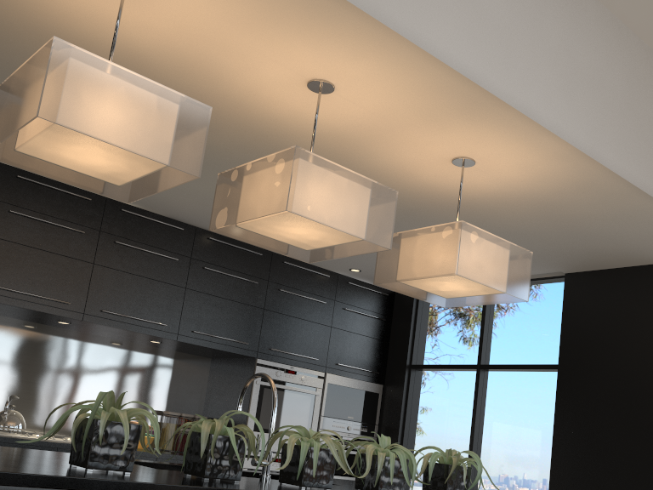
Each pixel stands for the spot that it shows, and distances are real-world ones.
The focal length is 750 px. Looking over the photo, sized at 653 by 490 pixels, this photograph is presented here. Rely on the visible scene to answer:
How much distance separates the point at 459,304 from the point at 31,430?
3.37 metres

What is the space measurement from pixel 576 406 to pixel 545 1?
296 centimetres

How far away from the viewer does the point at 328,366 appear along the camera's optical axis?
6.39 m

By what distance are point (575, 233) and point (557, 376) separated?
1.27 metres

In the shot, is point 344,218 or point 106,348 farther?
point 106,348

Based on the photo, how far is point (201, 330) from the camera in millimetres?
5652

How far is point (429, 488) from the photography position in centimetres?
311

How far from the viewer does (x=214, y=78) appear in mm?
3385

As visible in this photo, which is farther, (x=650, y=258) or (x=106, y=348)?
(x=106, y=348)

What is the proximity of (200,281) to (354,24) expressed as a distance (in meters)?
3.26

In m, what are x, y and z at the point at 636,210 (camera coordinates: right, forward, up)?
(1.74, 4.19, 0.19)

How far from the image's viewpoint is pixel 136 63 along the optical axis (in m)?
3.35

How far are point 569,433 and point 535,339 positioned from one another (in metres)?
0.84

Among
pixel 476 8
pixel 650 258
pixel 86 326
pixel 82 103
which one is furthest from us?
pixel 86 326

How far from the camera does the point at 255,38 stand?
3.01 m

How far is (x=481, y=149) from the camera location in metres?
3.70

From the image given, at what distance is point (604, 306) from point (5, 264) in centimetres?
406

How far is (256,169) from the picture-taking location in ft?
9.83

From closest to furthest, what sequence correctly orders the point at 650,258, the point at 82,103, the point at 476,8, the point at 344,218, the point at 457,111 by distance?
1. the point at 82,103
2. the point at 344,218
3. the point at 476,8
4. the point at 457,111
5. the point at 650,258

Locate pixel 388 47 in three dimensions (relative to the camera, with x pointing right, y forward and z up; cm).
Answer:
(24, 293, 75)

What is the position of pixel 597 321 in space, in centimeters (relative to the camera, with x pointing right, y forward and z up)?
(194, 530, -54)

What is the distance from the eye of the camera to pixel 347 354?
654 cm

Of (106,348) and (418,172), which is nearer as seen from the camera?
(418,172)
